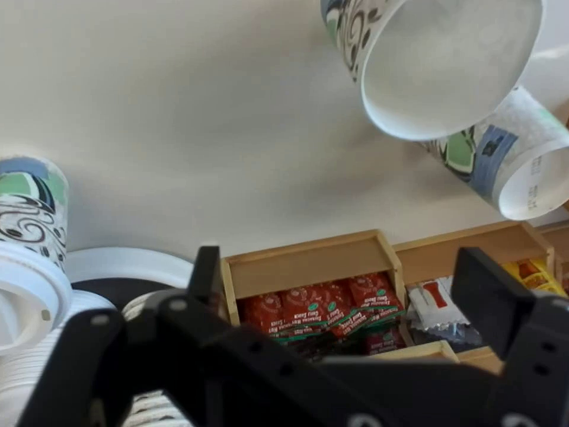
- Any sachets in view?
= yes
